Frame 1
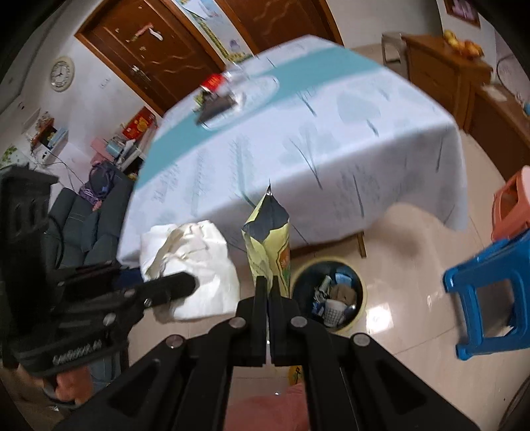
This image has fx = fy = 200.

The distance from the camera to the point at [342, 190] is 0.250m.
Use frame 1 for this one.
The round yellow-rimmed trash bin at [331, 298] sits 0.684m from the camera.
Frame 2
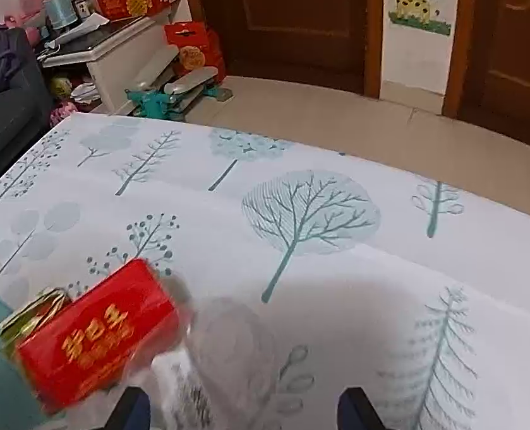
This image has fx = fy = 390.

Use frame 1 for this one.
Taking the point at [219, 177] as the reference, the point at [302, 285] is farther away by 0.360m.
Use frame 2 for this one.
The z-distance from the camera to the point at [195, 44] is 1.726m.
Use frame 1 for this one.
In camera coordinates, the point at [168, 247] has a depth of 0.147m.
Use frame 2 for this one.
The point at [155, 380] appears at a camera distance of 0.190m.
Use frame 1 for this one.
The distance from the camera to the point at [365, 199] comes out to 0.274m.
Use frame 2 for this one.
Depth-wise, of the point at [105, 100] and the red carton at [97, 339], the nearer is the red carton at [97, 339].
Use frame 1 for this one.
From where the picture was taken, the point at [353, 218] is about 0.315m away.
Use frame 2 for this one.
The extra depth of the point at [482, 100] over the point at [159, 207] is 1.263m.
